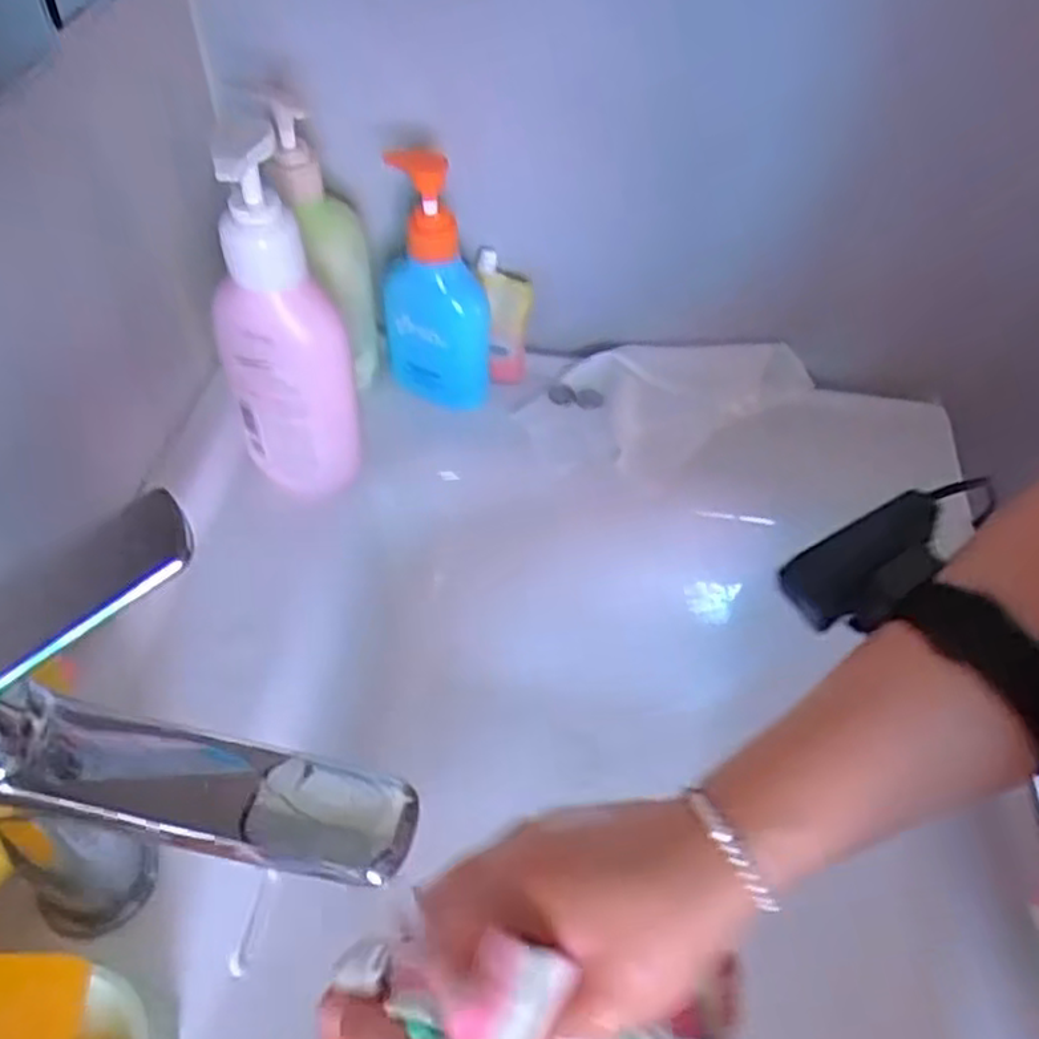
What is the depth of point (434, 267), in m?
0.54
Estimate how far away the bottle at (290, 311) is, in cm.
47.9
